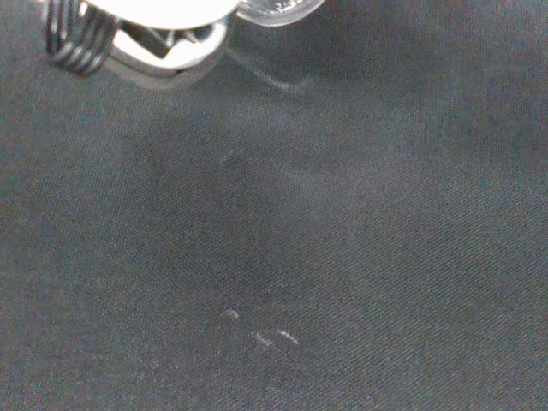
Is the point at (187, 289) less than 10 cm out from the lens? No.
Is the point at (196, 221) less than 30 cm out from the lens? Yes.
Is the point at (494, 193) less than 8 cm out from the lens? No.
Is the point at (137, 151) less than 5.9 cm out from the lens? No.
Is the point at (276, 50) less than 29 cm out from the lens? Yes.
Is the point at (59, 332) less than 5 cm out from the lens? No.
